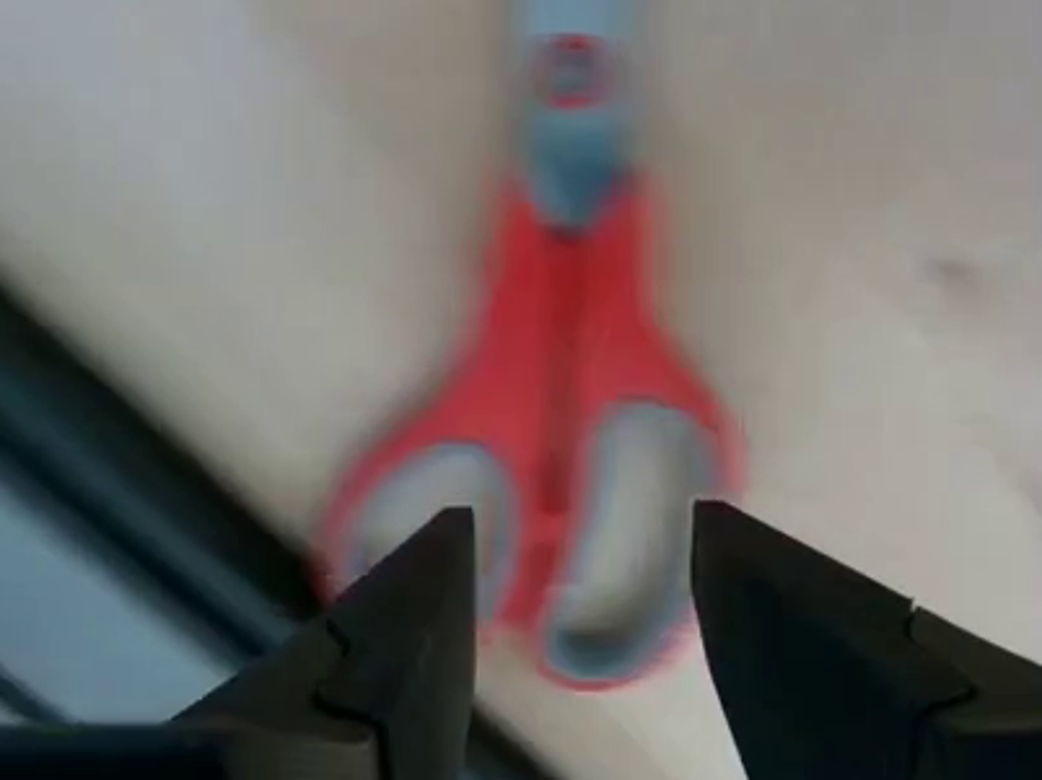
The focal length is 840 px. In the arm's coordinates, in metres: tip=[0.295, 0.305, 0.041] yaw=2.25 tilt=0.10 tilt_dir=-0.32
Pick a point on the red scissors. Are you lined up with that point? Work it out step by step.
Red scissors: pixel (571, 379)
Where the gripper would land: (577, 407)
Gap right in the picture ≈ -0.001 m
Gap up in the picture ≈ 0.005 m
Picture right, in the arm's axes = (cos(yaw), sin(yaw)) = (cos(2.25), sin(2.25)) = (-0.628, 0.778)
Picture up, in the arm's axes = (-sin(yaw), cos(yaw)) = (-0.778, -0.628)
Move = gap right * picture right + gap up * picture up = -0.001 * (-0.628, 0.778) + 0.005 * (-0.778, -0.628) = (-0.003, -0.004) m
Target = tip + move = (0.295, 0.305) + (-0.003, -0.004) = (0.292, 0.301) m
Distance to move = sqrt((-0.003)^2 + (-0.004)^2) = 0.005 m
Lined up (within 0.02 m)? 0.005 < 0.02, so yes
